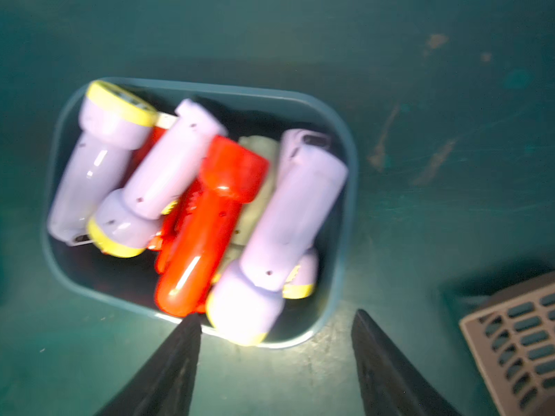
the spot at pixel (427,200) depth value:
20.9 centimeters.
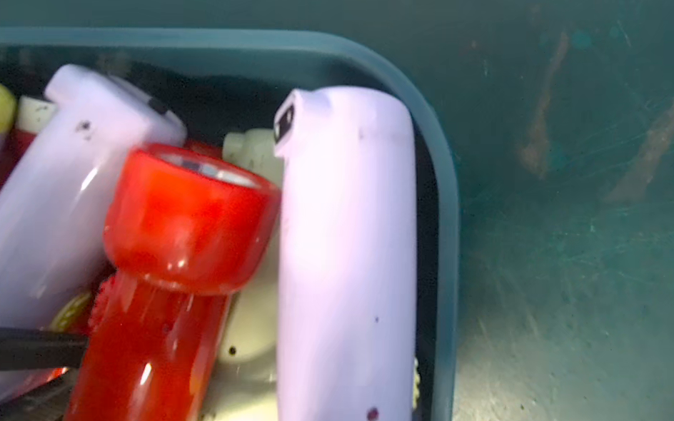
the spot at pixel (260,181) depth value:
16.4 centimeters.
